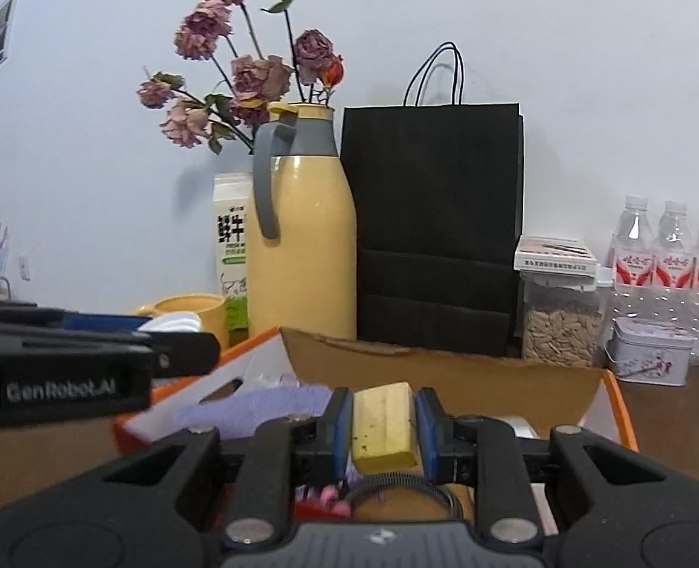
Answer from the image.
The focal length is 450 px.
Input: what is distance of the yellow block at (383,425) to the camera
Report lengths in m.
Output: 0.118
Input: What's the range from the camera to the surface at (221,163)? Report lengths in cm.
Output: 84.8
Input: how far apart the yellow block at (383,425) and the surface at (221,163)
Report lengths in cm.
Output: 82.4
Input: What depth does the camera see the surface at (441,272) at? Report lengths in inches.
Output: 22.7
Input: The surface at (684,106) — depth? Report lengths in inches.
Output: 18.7
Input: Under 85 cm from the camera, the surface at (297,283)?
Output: Yes
